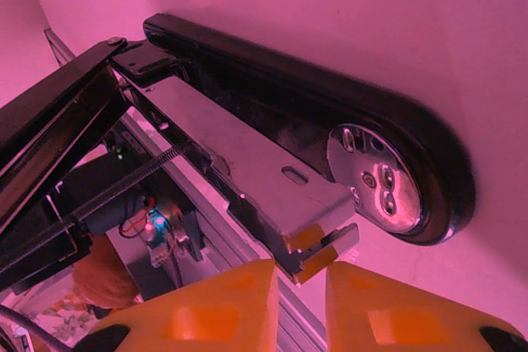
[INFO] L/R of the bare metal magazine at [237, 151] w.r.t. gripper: Left
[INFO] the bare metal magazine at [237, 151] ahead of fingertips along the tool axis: 24 millimetres
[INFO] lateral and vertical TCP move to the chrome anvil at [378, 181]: Right: 16 millimetres; up: 20 millimetres
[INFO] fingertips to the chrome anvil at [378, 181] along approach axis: 9 millimetres
